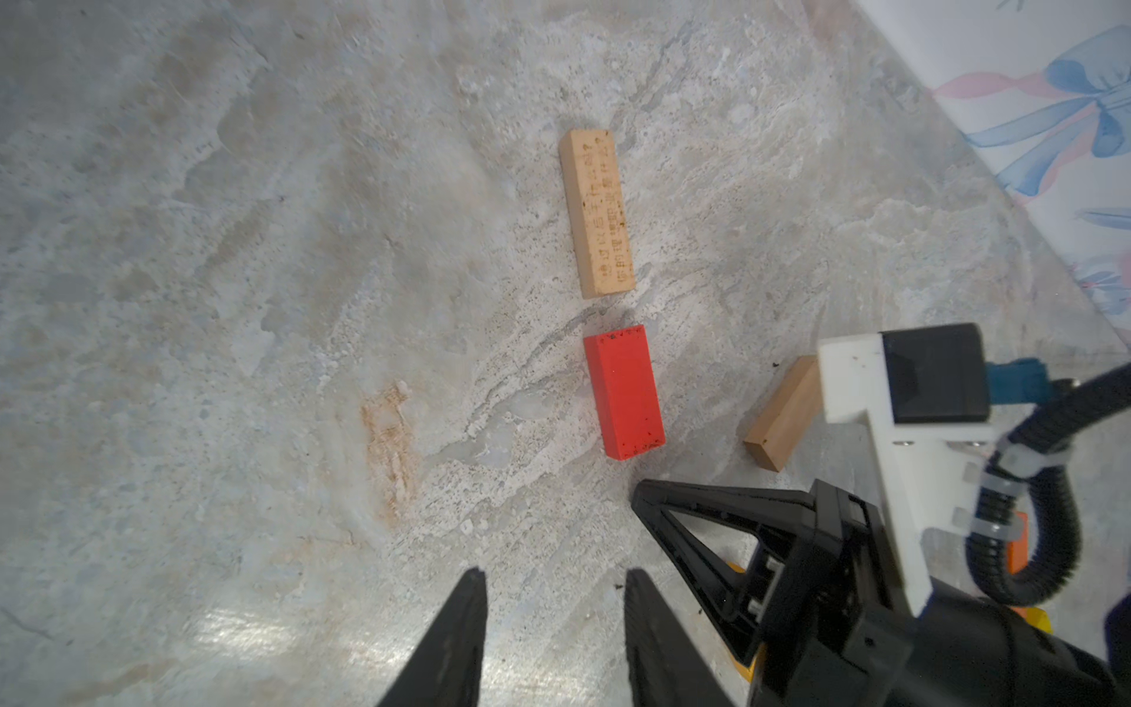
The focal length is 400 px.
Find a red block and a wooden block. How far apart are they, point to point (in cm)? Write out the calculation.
Red block: at (618, 357), depth: about 19.3 cm
Wooden block: at (594, 200), depth: about 19.0 cm
Offset in the image plane: about 7.2 cm
Depth offset = 19.3 - 19.0 = 0.3 cm
Distance = sqrt(offset in the image plane^2 + depth offset^2) = sqrt(7.2^2 + 0.3^2) = 7.2 cm
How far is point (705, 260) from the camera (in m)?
0.236
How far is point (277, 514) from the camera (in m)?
0.151
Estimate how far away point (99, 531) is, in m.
0.131
